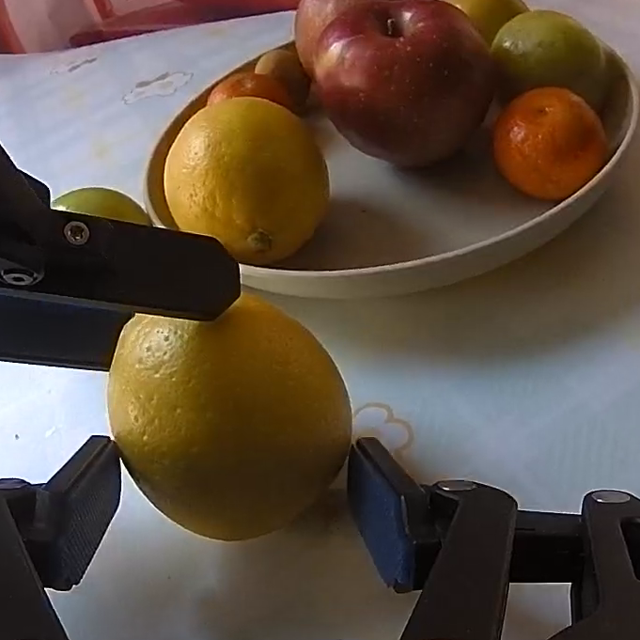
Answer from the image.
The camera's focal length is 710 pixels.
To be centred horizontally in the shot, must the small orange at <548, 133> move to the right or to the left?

Left.

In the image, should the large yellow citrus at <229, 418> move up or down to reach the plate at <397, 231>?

Up.

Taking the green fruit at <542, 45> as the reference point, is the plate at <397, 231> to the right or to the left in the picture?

Left.

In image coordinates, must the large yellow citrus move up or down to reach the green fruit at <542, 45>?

Up.

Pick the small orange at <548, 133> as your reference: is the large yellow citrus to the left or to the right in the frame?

Left.

